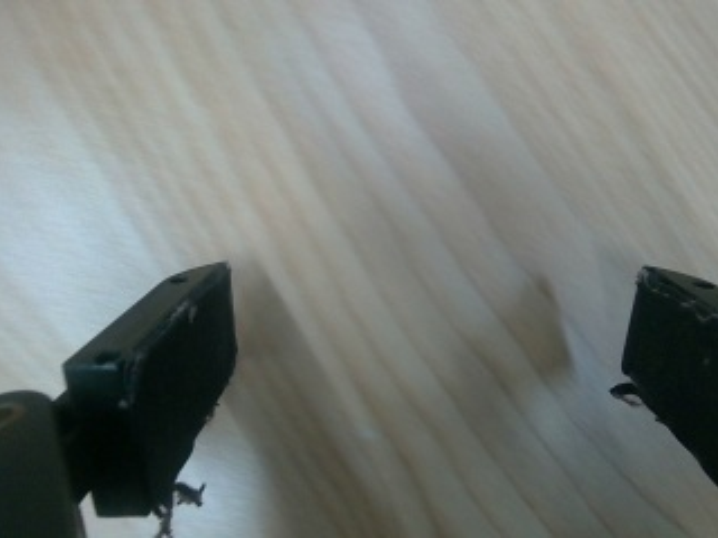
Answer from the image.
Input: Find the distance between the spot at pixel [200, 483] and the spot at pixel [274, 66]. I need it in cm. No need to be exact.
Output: about 9 centimetres
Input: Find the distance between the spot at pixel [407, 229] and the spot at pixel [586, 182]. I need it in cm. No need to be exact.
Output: about 5 centimetres
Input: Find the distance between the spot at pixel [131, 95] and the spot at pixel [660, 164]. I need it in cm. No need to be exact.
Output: about 13 centimetres
